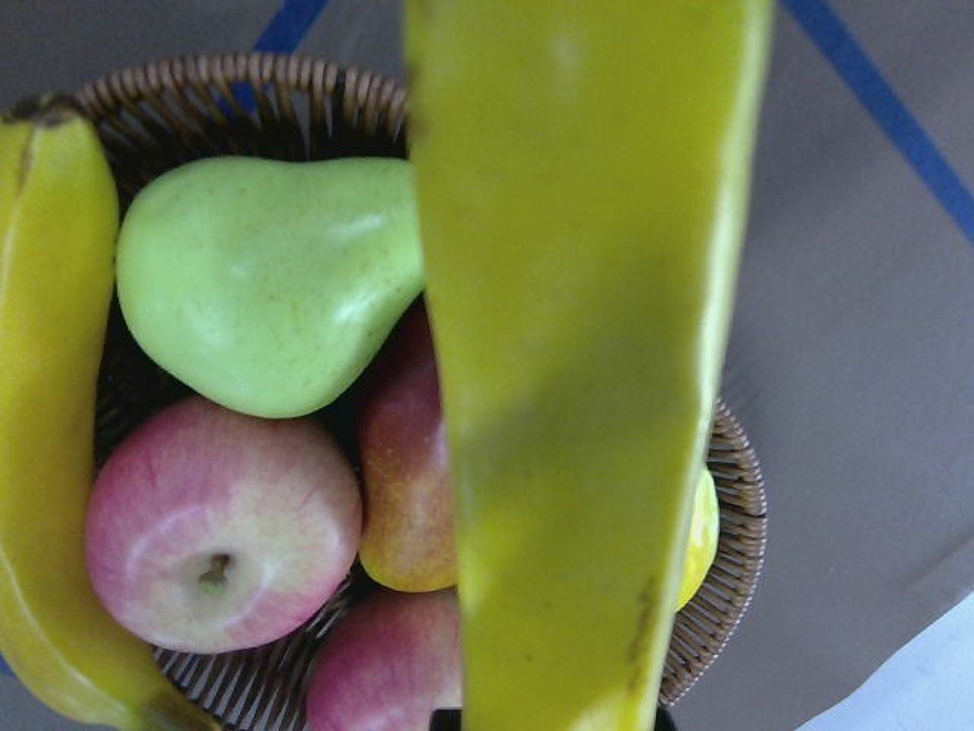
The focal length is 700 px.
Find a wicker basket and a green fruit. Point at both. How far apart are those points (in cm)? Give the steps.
Wicker basket: pixel (163, 114), depth ≈ 19.1 cm
Green fruit: pixel (268, 273), depth ≈ 17.4 cm
Difference across the image ≈ 5.7 cm
Depth difference = 19.1 - 17.4 = 1.7 cm
Total distance = √(difference across the image² + depth difference²) = √(5.7² + 1.7²) = 5.9 cm
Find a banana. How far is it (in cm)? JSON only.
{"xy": [96, 673], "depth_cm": 22.7}
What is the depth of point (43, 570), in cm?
21.4
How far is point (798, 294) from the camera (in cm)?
27.6
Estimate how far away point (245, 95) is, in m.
0.191
